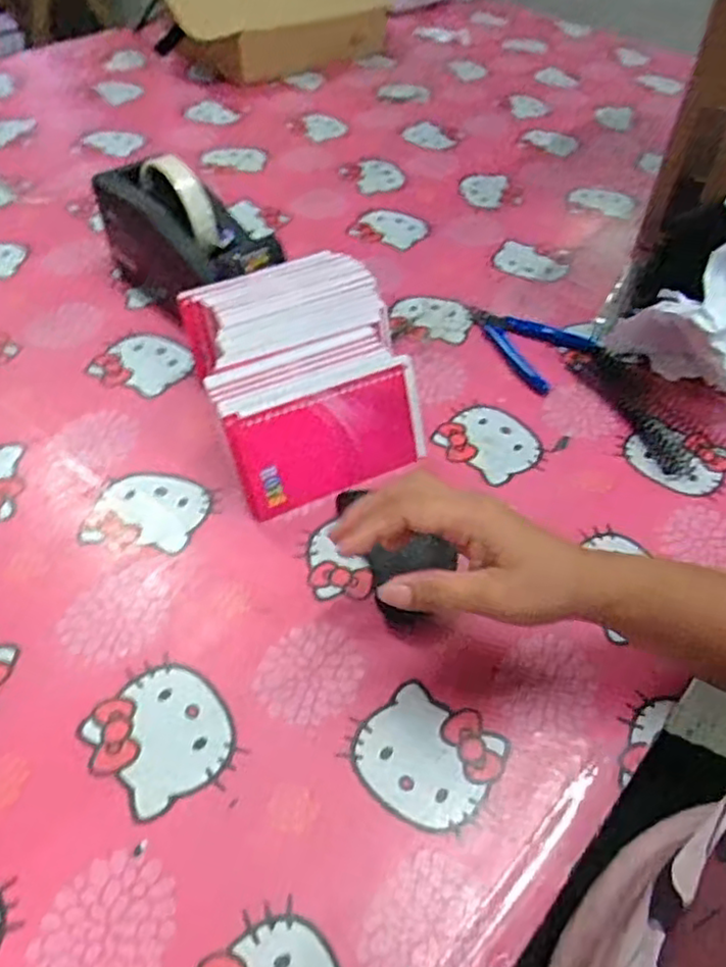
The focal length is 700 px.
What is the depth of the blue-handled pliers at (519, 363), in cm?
64.1
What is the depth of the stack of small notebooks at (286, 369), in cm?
53.8
